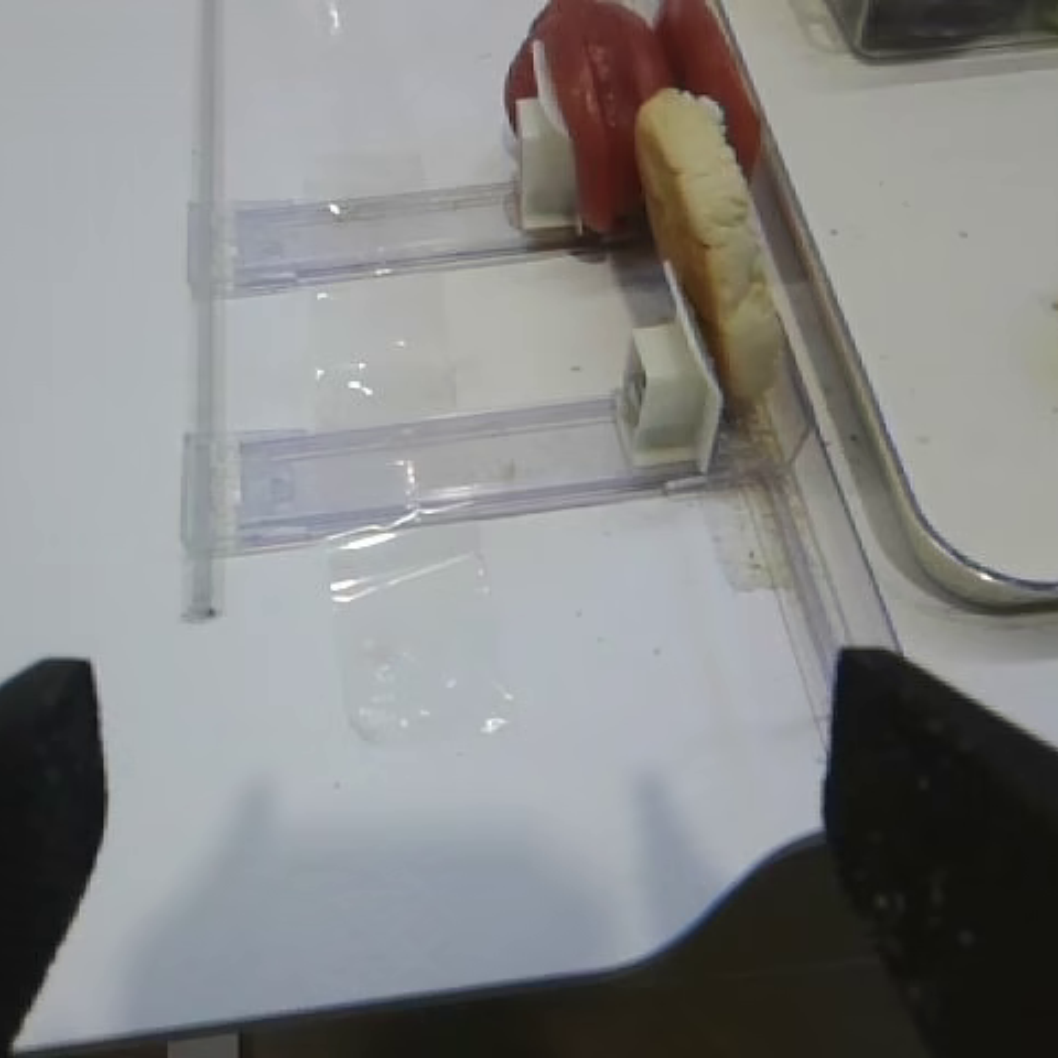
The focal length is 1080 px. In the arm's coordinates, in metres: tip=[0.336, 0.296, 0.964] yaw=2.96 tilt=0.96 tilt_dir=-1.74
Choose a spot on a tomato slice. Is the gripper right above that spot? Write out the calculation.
Tomato slice: at (699, 45)
Spot straight below the gripper: (474, 968)
Offset right in the image ≈ 0.074 m
Offset up in the image ≈ 0.249 m
Image right, in the arm's axes = (cos(yaw), sin(yaw)) = (cos(2.96), sin(2.96)) = (-0.984, 0.181)
Image up, in the arm's axes = (-sin(yaw), cos(yaw)) = (-0.181, -0.984)
Move = offset right × image right + offset up × image up = 0.074 × (-0.984, 0.181) + 0.249 × (-0.181, -0.984) = (-0.118, -0.232) m
New position = tip + move = (0.336, 0.296) + (-0.118, -0.232) = (0.218, 0.064) m
Length of the move = √((-0.118)² + (-0.232)²) = 0.260 m
Lined up (within 0.02 m)? 0.260 ≥ 0.02, so no
